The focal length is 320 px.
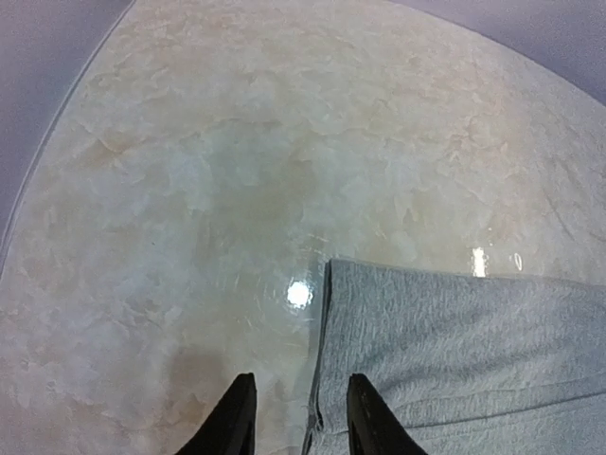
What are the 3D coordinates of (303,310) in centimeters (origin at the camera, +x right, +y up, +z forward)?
(0.2, -5.7, 20.5)

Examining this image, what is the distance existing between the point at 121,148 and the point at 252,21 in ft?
0.631

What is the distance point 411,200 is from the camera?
0.244 metres

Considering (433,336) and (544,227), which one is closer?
(433,336)

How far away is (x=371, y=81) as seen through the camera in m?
0.284

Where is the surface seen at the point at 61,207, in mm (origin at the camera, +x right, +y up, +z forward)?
(-186, 12, 203)

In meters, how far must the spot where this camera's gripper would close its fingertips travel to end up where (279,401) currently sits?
0.109

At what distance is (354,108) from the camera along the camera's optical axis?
0.880 feet

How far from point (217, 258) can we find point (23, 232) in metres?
0.166

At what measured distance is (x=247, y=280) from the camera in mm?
207

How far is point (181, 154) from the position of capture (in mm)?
231

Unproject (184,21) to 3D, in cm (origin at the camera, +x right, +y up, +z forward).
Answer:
(-12.5, 21.6, 28.5)

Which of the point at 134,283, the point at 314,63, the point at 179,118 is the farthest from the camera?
the point at 314,63

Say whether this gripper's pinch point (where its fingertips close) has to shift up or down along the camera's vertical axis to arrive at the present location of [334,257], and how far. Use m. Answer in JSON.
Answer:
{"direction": "up", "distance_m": 0.029}

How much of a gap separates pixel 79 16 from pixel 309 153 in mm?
311

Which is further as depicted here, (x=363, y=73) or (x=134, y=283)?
(x=363, y=73)

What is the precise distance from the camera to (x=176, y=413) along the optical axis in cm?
17.0

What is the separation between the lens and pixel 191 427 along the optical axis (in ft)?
0.552

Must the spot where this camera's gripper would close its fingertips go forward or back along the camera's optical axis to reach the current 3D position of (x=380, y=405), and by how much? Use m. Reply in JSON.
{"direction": "back", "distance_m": 0.021}

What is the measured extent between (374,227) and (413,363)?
0.102m

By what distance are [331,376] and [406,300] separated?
0.075 metres

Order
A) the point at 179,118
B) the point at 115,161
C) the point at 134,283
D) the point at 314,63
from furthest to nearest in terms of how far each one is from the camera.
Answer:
the point at 314,63 → the point at 179,118 → the point at 115,161 → the point at 134,283

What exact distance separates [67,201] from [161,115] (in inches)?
4.08

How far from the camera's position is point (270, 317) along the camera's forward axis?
0.201m

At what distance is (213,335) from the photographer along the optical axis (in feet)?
0.628

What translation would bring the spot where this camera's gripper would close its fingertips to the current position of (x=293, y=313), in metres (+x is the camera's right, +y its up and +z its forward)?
(-0.005, -0.006, 0.111)

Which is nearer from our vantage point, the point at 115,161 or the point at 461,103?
the point at 115,161
